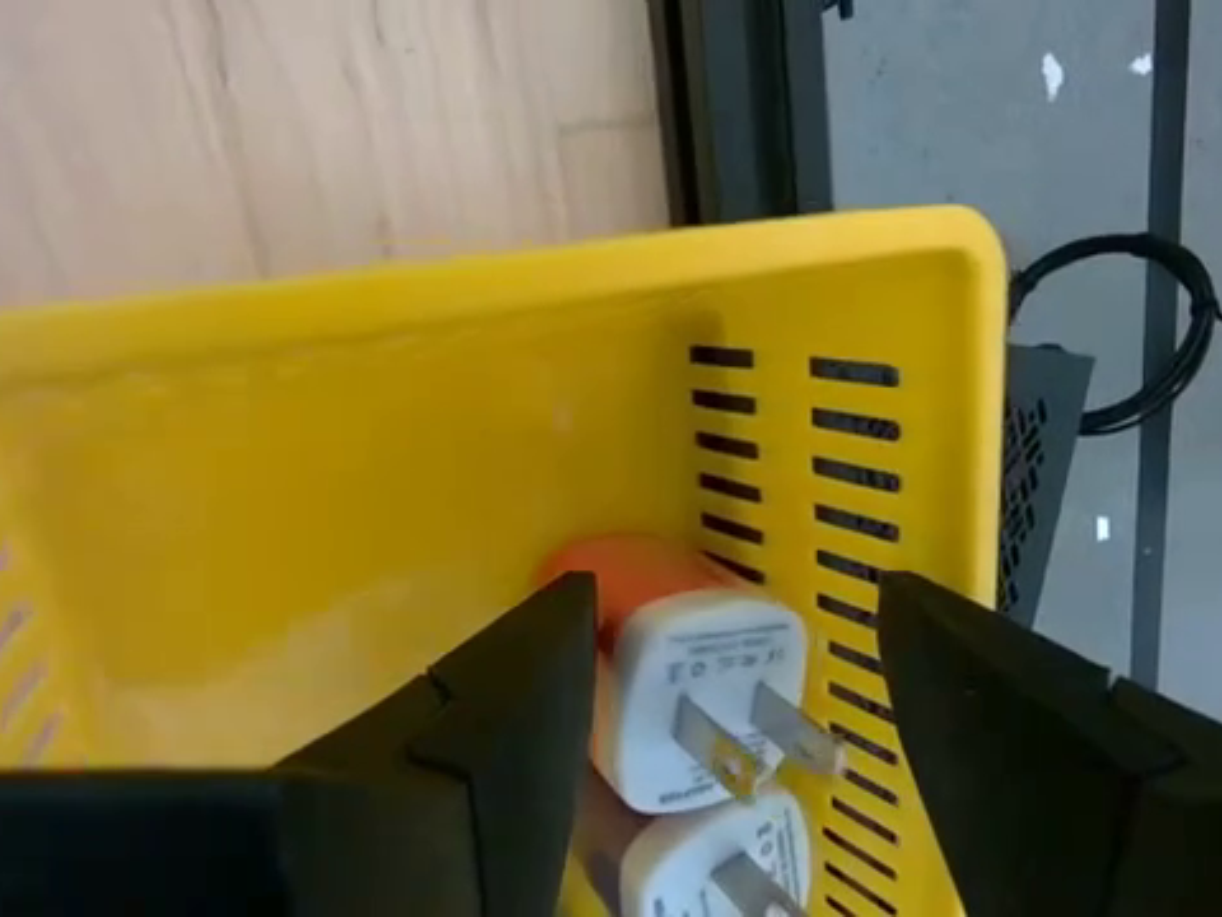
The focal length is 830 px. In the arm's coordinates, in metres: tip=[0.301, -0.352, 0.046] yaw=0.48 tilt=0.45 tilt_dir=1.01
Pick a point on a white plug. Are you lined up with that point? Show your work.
White plug: at (693, 689)
Where the gripper would land: (720, 593)
Offset right in the image: about -0.005 m
Offset up in the image: about -0.013 m
Image right, in the arm's axes = (cos(yaw), sin(yaw)) = (cos(0.48), sin(0.48)) = (0.887, 0.462)
Image up, in the arm's axes = (-sin(yaw), cos(yaw)) = (-0.462, 0.887)
Move = offset right * image right + offset up * image up = -0.005 * (0.887, 0.462) + (-0.013) * (-0.462, 0.887) = (0.002, -0.014) m
Target = tip + move = (0.301, -0.352) + (0.002, -0.014) = (0.303, -0.366) m
Length of the move = sqrt(0.002^2 + (-0.014)^2) = 0.014 m
Lined up (within 0.02 m)? 0.014 < 0.02, so yes
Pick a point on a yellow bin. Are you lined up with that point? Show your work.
Yellow bin: at (350, 485)
Where the gripper would land: (720, 593)
Offset right in the image: about -0.046 m
Offset up in the image: about 0.013 m
Image right, in the arm's axes = (cos(yaw), sin(yaw)) = (cos(0.48), sin(0.48)) = (0.887, 0.462)
Image up, in the arm's axes = (-sin(yaw), cos(yaw)) = (-0.462, 0.887)
Move = offset right * image right + offset up * image up = -0.046 * (0.887, 0.462) + 0.013 * (-0.462, 0.887) = (-0.047, -0.010) m
Target = tip + move = (0.301, -0.352) + (-0.047, -0.010) = (0.254, -0.362) m
Length of the move = sqrt((-0.047)^2 + (-0.010)^2) = 0.048 m
Lined up (within 0.02 m)? 0.048 >= 0.02, so no
